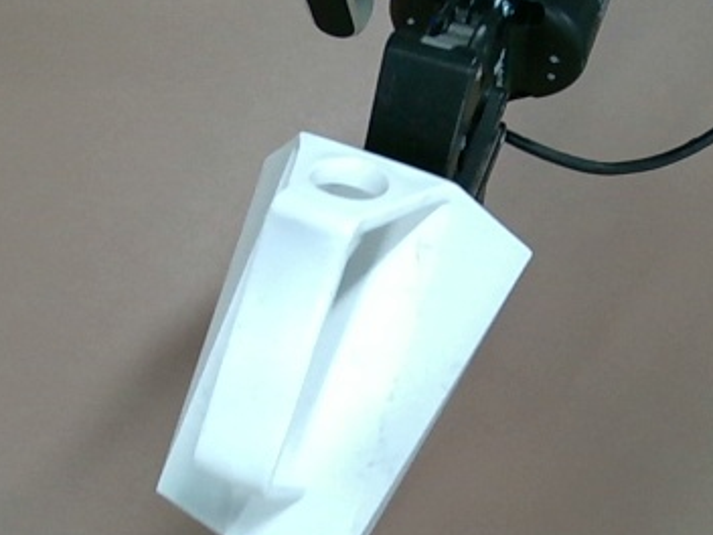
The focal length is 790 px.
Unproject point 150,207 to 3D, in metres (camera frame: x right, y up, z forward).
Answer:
(-0.168, 0.048, 0.648)

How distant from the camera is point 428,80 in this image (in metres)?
0.283

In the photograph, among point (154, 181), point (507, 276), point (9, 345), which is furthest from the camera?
point (154, 181)

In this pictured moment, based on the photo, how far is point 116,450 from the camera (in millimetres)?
591

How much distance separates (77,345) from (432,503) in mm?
313

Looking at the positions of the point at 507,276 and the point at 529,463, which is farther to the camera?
the point at 529,463

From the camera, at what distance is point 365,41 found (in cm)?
73.8

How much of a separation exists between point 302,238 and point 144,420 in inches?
17.13

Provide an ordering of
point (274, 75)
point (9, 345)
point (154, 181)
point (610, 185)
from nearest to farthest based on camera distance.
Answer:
point (9, 345) < point (154, 181) < point (274, 75) < point (610, 185)

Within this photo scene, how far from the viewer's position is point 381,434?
22.8 cm

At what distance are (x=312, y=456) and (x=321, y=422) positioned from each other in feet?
0.033

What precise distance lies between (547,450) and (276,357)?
0.520 metres

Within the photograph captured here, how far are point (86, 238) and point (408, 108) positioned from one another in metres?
0.414

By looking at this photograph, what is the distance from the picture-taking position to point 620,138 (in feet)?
2.563

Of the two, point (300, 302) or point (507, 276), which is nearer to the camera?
point (300, 302)

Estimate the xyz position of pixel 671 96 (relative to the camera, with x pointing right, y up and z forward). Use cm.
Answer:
(31.7, 17.1, 81.0)

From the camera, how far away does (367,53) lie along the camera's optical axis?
0.735m

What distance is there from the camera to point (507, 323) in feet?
2.297

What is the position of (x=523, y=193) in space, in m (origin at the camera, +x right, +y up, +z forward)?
(0.155, 0.067, 0.738)

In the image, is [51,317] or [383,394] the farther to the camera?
[51,317]

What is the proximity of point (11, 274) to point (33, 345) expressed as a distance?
0.059 metres

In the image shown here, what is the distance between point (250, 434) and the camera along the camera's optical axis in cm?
21.2

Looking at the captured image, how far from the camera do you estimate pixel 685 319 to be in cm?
74.7
